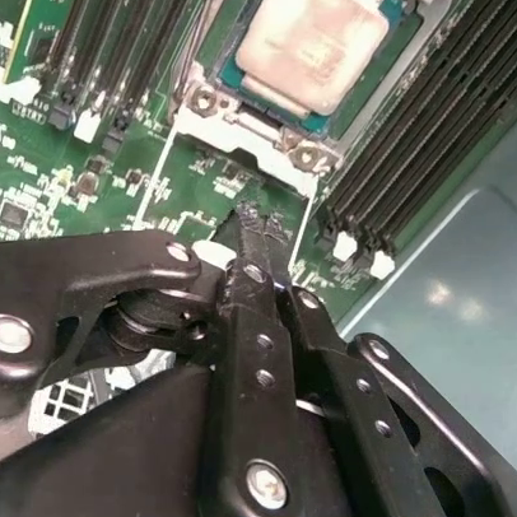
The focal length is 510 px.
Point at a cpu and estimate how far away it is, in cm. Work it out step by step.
Pixel: (318, 36)
Edge pixels: (262, 4), (365, 65)
Span in pixels = sqrt((365 - 262)**2 + (65 - 4)**2) = 120 px
Physical span ~ 4.2 cm
Depth = focal length * physical span / span in pixels = 510 * 4.2 / 120 = 17.9 cm
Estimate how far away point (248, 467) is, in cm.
6.3
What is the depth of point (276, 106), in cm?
18.9
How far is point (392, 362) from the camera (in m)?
0.116
